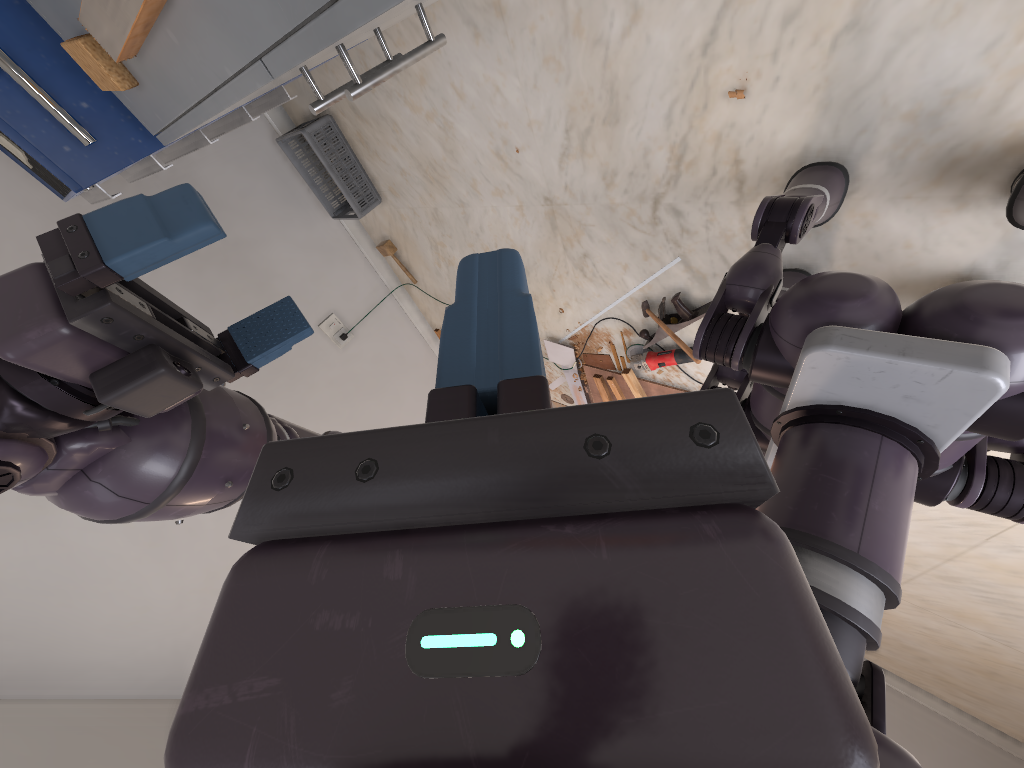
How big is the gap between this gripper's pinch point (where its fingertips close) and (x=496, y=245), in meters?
1.62

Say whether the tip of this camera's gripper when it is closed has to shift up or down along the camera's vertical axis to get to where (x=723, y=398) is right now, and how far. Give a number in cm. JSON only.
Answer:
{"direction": "down", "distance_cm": 3.4}

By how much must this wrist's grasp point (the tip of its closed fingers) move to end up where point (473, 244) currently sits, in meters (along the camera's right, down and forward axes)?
(-0.179, -0.632, 1.592)

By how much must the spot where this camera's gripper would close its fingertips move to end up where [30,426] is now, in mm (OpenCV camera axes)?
(-260, 54, 71)

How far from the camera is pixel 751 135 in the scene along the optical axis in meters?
0.83

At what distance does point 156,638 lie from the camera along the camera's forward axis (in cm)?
196.7

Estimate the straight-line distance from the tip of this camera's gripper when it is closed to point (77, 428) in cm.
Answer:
28.1

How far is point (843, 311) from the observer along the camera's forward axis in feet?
1.63

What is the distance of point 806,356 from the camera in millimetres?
501

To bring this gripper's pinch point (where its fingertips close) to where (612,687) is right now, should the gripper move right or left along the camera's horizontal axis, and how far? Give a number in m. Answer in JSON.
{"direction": "right", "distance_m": 0.017}

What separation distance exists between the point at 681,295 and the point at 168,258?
135.1 cm

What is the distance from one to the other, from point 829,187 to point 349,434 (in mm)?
1008

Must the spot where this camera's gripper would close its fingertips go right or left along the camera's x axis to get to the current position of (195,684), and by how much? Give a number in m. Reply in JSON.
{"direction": "left", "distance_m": 0.043}

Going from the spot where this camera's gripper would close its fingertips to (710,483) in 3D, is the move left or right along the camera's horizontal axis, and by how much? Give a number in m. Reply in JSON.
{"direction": "right", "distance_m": 0.035}

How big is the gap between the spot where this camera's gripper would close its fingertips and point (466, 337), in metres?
0.04

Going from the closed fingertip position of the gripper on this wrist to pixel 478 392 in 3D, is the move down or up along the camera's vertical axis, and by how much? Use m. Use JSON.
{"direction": "down", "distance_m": 0.033}

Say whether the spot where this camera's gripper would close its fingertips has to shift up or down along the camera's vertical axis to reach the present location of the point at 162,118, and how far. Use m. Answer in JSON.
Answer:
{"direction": "up", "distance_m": 0.433}

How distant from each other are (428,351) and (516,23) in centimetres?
215.3

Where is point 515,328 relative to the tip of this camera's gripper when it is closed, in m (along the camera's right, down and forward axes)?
(0.005, 0.017, -0.037)

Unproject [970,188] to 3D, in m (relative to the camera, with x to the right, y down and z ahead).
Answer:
(0.891, -0.380, 0.702)
